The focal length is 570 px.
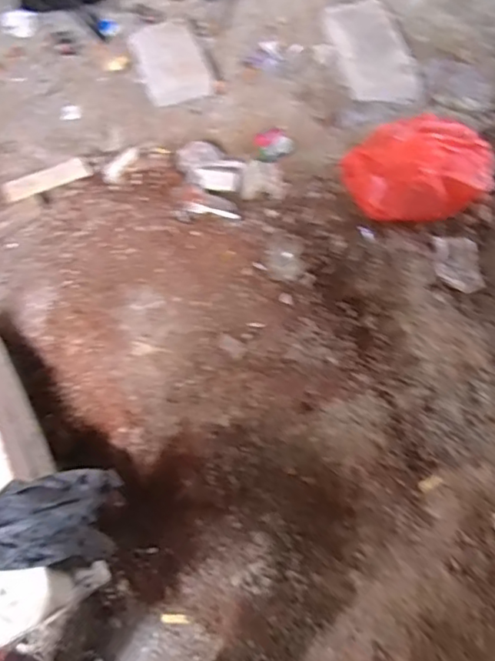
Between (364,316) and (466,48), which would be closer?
(364,316)

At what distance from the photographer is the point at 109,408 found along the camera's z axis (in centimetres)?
122.1

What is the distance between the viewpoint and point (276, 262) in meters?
1.43

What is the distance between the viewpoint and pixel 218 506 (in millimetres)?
1210

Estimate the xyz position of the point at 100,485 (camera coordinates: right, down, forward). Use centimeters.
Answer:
(-27.8, 29.1, 109.3)

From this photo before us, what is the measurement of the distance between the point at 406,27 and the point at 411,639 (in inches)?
64.77

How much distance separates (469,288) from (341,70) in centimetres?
77.7

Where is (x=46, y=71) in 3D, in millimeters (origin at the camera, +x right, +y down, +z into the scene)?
(-622, -803, 1715)

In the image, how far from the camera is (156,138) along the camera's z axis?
165.0cm

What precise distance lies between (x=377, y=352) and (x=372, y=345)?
0.02 metres

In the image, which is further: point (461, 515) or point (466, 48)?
point (466, 48)

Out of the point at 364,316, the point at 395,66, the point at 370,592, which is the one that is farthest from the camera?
the point at 395,66

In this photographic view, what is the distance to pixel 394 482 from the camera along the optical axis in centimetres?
126.6

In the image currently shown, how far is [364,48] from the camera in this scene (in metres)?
1.68

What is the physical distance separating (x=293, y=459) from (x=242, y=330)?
1.043ft

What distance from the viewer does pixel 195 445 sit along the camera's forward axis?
1.18 metres

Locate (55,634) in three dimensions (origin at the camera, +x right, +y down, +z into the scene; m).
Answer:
(-0.382, 0.603, 1.169)

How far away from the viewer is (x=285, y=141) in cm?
162.4

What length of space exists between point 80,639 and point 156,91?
1.43m

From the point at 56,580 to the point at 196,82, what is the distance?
1.38 meters

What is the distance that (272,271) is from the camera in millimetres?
1426

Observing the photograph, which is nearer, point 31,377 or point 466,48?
point 31,377

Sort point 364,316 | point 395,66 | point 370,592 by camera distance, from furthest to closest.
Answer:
point 395,66, point 364,316, point 370,592
